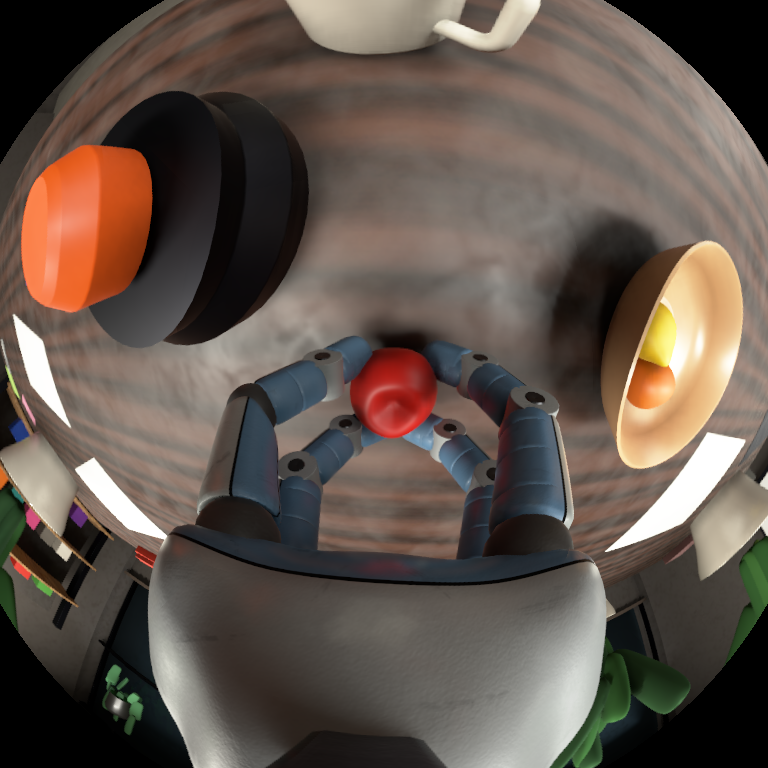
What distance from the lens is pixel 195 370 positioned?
0.523 ft

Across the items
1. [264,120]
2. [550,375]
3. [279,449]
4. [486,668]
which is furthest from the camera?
[279,449]

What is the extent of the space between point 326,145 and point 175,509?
45.7 centimetres

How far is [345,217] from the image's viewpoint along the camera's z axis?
11.2 cm

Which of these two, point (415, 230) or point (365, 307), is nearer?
point (415, 230)

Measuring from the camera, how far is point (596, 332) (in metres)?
0.129

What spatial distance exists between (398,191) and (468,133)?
50 mm

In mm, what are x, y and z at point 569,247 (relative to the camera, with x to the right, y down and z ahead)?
(101, -75, 107)

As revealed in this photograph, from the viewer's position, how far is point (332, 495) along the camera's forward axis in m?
0.212

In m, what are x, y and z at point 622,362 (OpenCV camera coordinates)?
(0.112, -0.010, 0.089)

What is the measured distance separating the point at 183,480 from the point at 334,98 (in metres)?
0.365

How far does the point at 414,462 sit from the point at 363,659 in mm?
173

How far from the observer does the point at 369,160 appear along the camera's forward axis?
96mm

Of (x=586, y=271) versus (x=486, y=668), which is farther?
(x=586, y=271)

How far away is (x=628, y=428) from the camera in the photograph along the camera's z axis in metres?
0.132

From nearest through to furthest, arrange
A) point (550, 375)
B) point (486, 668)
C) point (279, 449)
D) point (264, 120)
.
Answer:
point (486, 668)
point (264, 120)
point (550, 375)
point (279, 449)

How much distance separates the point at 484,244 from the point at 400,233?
42 mm

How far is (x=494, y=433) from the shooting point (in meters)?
0.170

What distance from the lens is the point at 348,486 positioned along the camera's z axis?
0.670 ft

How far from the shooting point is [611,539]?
0.277m

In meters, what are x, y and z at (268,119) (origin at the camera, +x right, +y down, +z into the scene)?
(-0.050, -0.114, 0.066)

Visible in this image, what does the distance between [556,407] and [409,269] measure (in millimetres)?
92
